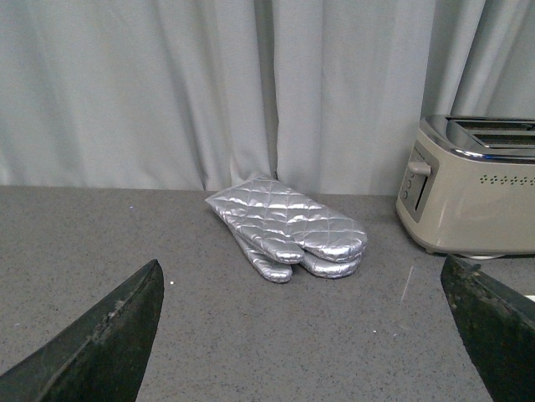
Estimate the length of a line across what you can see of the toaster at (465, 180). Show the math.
True size ≈ 22.9 cm
Edge pixels: (465, 116), (465, 255)
Size in pixels = 255 - 116 = 139 px
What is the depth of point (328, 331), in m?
0.41
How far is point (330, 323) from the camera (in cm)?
41.9
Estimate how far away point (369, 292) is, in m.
0.47
